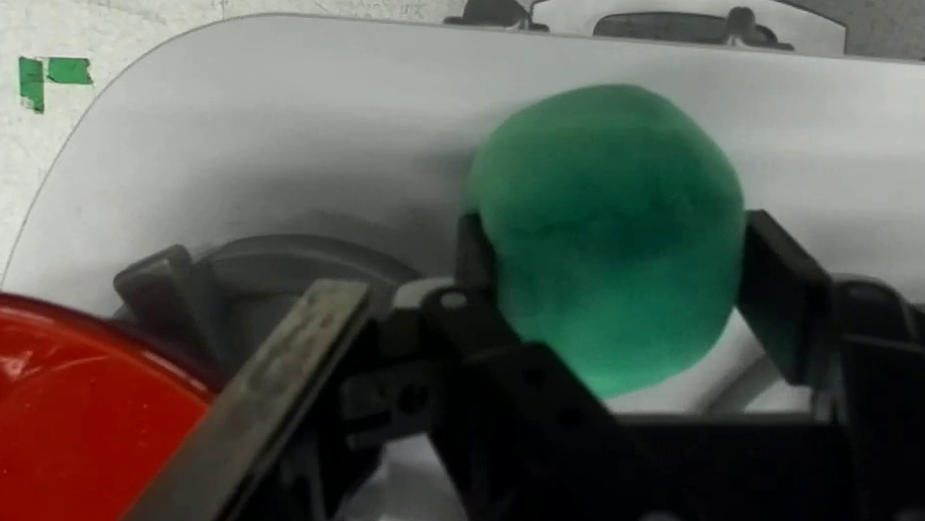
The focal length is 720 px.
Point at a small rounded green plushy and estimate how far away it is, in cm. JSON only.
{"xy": [612, 203], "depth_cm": 14.6}
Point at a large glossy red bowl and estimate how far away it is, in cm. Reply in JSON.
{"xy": [0, 421], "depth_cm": 17.5}
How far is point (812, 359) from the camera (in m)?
0.14
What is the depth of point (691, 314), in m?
0.14
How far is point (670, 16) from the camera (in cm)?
28.5
